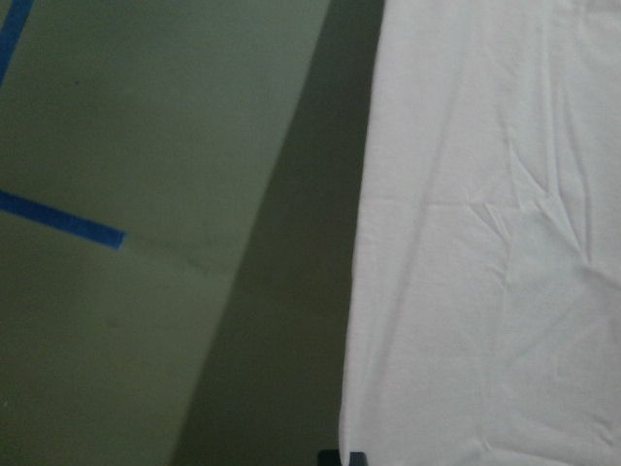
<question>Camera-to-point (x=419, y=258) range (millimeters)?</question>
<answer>230 mm</answer>
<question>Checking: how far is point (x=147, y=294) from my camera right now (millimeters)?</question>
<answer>239 mm</answer>
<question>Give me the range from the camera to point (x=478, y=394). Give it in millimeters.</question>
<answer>229 mm</answer>
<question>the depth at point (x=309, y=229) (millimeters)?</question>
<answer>243 mm</answer>
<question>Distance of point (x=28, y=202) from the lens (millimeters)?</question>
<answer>234 mm</answer>
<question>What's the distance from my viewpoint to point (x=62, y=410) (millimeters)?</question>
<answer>236 mm</answer>
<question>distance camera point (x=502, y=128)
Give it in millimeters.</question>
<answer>243 mm</answer>
